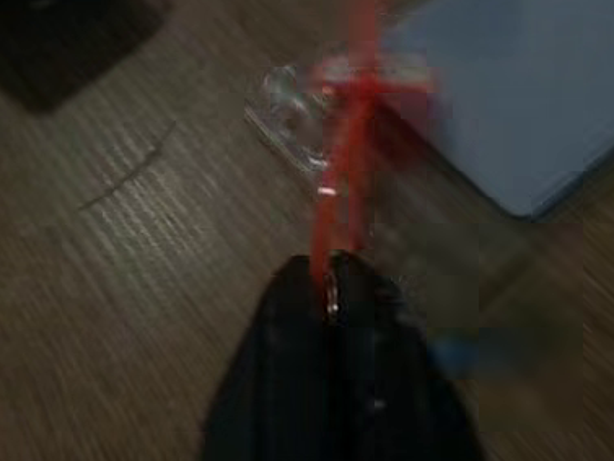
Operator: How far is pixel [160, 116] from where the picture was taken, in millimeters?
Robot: Roughly 144 mm from the viewpoint.
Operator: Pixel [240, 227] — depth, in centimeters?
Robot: I'd say 13.2 cm.
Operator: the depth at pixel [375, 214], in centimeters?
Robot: The camera is 13.3 cm from pixel [375, 214].
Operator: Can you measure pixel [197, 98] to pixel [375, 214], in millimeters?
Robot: Estimated: 48 mm.
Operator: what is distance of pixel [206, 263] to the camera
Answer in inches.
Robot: The camera is 5.1 in from pixel [206, 263].
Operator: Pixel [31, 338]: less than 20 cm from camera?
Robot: Yes.
